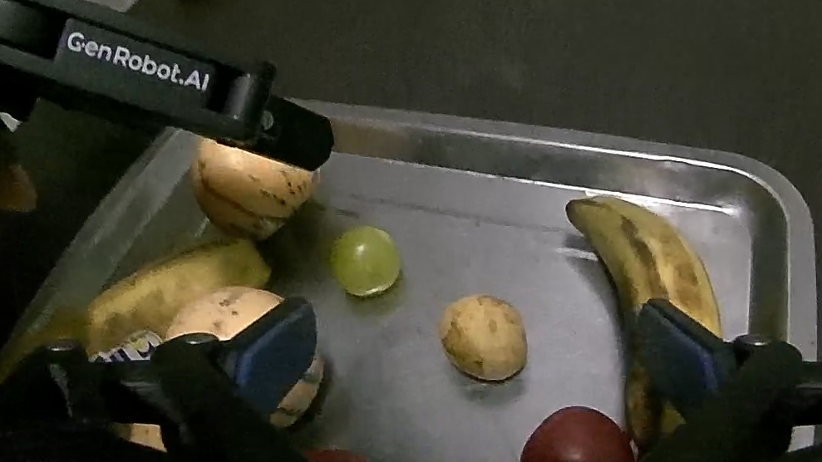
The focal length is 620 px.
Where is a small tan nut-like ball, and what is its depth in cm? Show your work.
Pixel: (480, 331)
Opposite edges: (440, 338), (525, 338)
Size in pixels = 525 − 440 = 85 px
Physical size ≈ 3.0 cm
Depth = focal length × physical size ÷ size in pixels = 620 × 3.0 ÷ 85 = 21.9 cm
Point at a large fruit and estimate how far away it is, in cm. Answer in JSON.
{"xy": [642, 252], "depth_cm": 21.0}
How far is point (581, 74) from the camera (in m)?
0.356
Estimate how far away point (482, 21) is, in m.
0.411
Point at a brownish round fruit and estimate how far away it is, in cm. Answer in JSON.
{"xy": [578, 439], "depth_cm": 16.7}
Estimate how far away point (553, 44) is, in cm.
38.1
